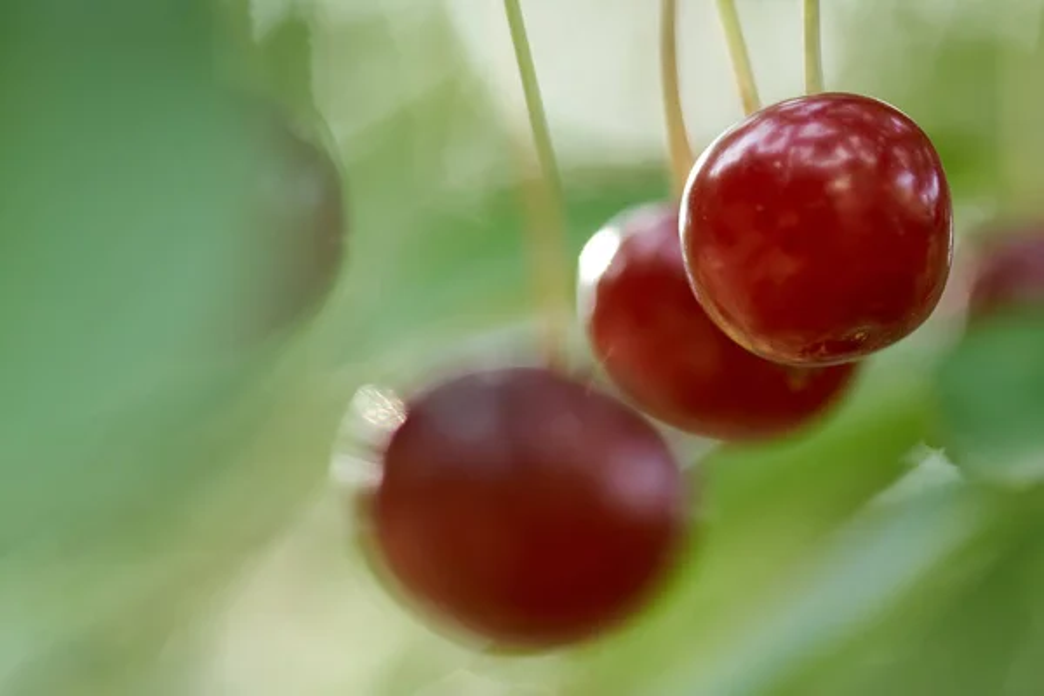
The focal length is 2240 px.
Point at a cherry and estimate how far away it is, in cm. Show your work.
Location: (528, 507)
Opposite edges: (381, 479), (681, 531)
Apparent span = sqrt((681 - 381)**2 + (531 - 479)**2) = 304 px
True span ~ 1.9 cm
Depth = focal length * true span / apparent span = 2240 * 1.9 / 304 = 14.0 cm
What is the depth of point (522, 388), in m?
0.141
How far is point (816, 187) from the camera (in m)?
0.105
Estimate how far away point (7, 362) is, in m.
0.094
